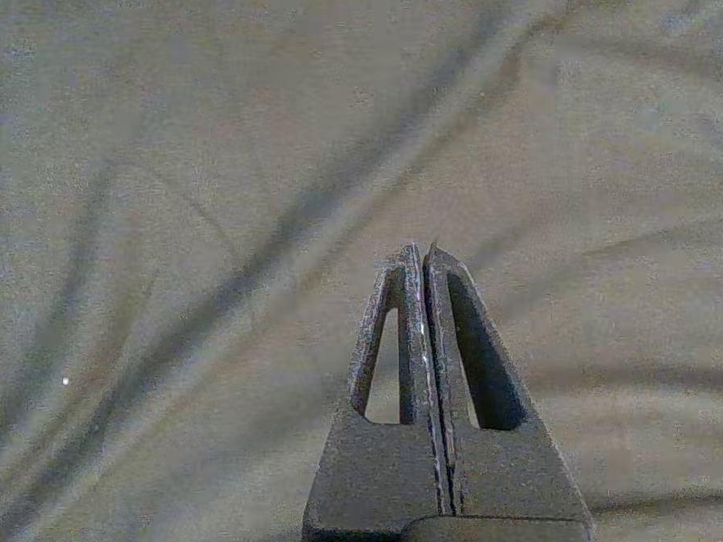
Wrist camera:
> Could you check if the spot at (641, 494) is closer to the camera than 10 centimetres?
No.
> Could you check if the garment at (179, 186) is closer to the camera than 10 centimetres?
No.
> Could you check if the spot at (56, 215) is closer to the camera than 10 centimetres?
No.
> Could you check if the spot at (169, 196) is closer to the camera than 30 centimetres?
Yes.
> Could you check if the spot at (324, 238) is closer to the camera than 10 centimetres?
No.
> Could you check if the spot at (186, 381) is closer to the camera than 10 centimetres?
No.
